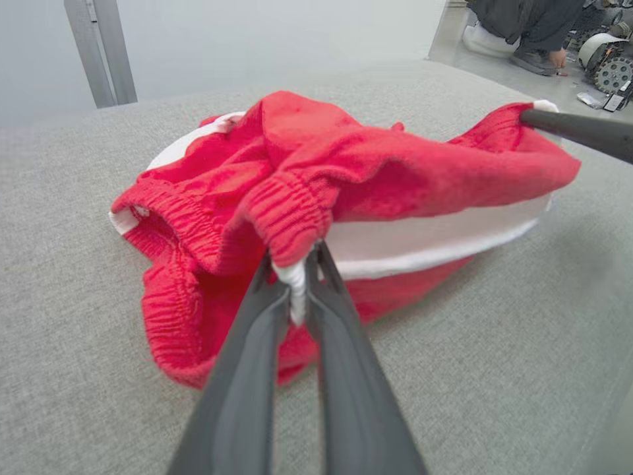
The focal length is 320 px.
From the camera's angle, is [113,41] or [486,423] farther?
[113,41]

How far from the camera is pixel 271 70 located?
2.459 ft

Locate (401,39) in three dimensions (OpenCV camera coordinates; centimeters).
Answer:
(25.8, -59.7, 96.5)

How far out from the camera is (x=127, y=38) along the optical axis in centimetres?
52.3

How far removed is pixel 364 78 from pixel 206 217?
1.353ft

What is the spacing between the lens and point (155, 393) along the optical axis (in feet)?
0.466

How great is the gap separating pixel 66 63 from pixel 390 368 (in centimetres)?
66.1

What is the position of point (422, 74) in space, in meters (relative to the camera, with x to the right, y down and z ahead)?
(0.177, -0.273, 0.542)

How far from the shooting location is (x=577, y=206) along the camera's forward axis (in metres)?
0.317

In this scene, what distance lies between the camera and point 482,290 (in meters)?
0.224

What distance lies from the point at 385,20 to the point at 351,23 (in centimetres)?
12.9

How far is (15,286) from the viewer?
15.9 cm

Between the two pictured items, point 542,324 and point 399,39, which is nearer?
point 542,324

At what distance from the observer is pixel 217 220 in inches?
6.35

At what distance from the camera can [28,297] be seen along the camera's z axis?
0.157 m

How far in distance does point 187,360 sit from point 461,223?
15.0 cm

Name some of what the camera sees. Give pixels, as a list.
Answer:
- person (524, 27)
